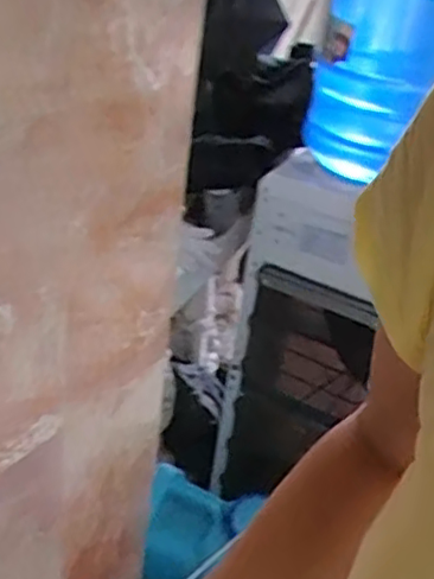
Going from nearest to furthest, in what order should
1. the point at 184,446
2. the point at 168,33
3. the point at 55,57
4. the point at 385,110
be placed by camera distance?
the point at 55,57 → the point at 168,33 → the point at 385,110 → the point at 184,446

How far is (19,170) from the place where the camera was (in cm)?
63.9

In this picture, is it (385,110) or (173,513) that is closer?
(385,110)

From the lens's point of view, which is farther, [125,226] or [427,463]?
[125,226]

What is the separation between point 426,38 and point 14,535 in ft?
2.874

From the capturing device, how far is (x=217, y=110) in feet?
4.681

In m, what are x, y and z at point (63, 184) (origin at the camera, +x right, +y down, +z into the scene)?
(-0.153, -0.105, 0.701)

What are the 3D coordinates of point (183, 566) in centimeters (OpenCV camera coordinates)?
(-5.8, 47.2, 123.9)

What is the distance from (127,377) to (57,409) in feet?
0.423

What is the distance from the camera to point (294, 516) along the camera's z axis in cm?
43.4

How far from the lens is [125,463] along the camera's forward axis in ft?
3.398

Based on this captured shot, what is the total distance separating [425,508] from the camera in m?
0.240

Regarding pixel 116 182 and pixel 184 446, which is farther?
pixel 184 446

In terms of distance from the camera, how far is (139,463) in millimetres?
1073

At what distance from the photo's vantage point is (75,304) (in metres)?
0.779

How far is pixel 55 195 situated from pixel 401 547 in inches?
21.10

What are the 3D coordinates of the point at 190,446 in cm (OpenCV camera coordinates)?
(-6.0, 35.2, 161.4)

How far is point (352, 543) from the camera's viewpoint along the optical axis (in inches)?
16.83

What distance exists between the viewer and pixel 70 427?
0.877 meters

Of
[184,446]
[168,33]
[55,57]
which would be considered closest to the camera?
[55,57]

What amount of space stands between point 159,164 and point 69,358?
0.801ft

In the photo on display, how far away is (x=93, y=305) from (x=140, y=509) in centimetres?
48.1

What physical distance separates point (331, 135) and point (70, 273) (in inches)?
22.99
